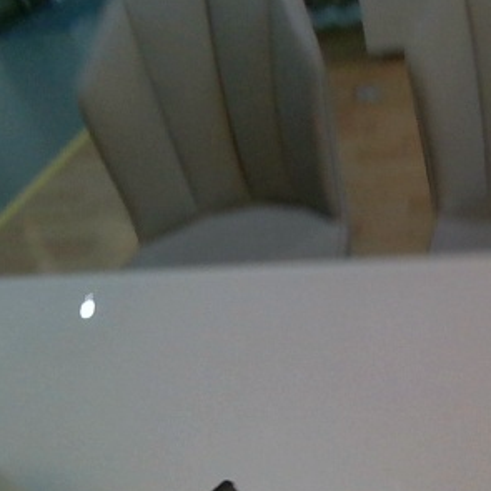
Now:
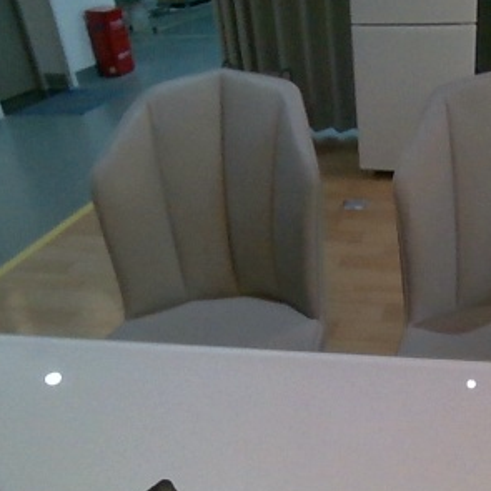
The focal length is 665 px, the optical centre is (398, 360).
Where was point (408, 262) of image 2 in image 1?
[431, 148]
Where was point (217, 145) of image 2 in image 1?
[205, 39]
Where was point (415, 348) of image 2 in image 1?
[447, 243]
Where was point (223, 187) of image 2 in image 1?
[219, 87]
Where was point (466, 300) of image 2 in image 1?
out of view
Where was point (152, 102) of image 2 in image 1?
out of view
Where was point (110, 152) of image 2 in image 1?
[91, 62]
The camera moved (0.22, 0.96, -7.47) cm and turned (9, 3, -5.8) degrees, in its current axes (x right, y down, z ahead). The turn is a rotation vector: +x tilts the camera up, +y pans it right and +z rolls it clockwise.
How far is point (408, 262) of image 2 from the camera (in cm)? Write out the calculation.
In image 1: (431, 148)
Lens distortion: small
Without the rotation = (431, 148) rotated by (-9, -3, 5.8) degrees = (411, 261)
Disparity in x = 411 - 408 = 3 px, too small to triangulate
Depth: about 121.1 cm
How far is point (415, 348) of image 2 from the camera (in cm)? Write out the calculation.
In image 1: (447, 243)
Lens distortion: small
Without the rotation = (447, 243) rotated by (-9, -3, 5.8) degrees = (418, 352)
Disparity in y = 352 - 348 = 4 px, too small to triangulate
Depth: about 123.2 cm
